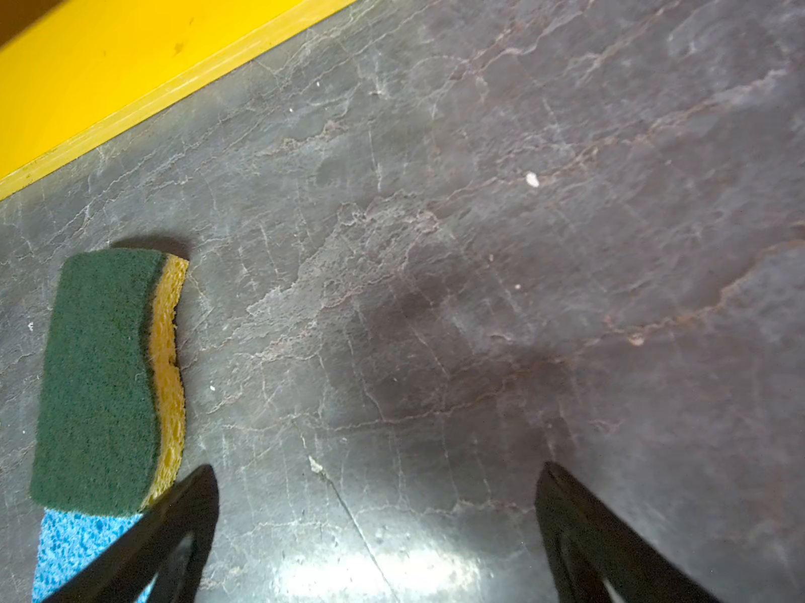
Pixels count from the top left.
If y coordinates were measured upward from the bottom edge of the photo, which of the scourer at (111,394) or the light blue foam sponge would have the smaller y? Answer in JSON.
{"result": "the light blue foam sponge"}

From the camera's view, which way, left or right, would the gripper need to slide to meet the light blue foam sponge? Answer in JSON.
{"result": "left"}

